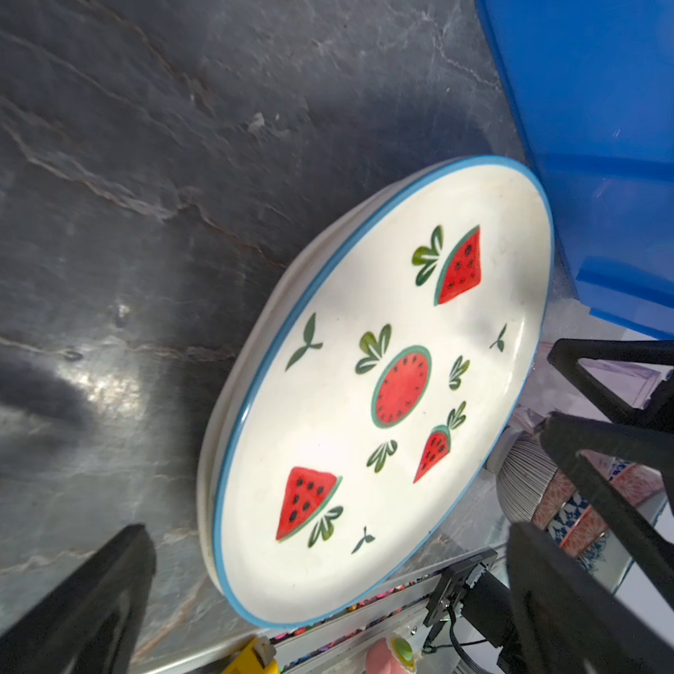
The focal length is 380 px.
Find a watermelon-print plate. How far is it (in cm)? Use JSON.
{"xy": [376, 380], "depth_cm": 15.9}
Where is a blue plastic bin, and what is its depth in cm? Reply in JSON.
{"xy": [668, 99], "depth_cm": 14.0}
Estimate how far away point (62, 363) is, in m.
0.10
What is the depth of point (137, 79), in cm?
8.8
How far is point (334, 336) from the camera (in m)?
0.13
